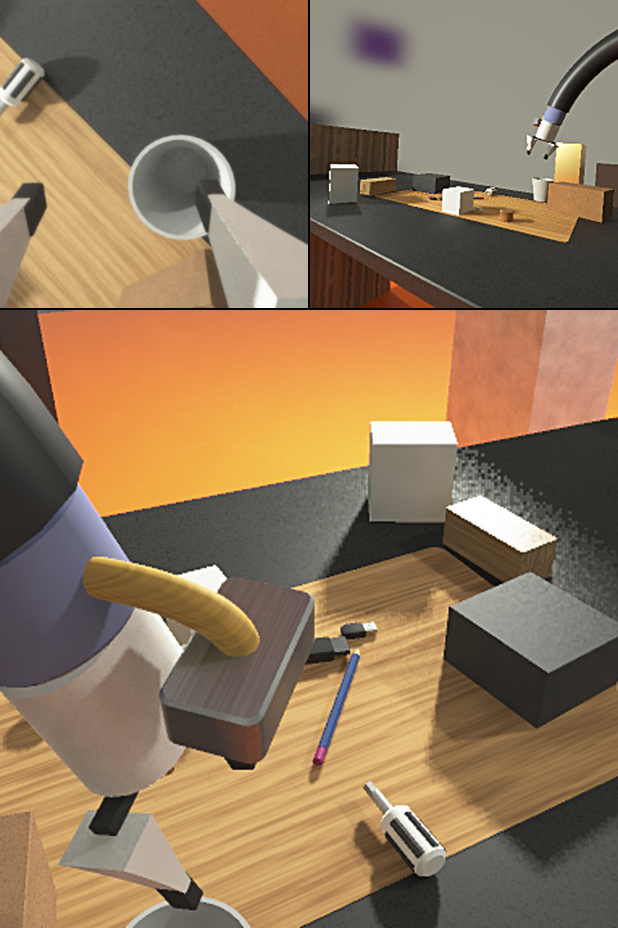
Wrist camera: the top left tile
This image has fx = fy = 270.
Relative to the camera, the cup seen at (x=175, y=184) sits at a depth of 26.8 cm.
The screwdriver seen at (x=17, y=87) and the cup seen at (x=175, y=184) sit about 18.1 cm from each other.
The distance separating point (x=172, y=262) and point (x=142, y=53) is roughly 21.1 cm.
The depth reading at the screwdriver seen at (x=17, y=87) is 25.5 cm.
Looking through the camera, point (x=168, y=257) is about 28.2 cm away.
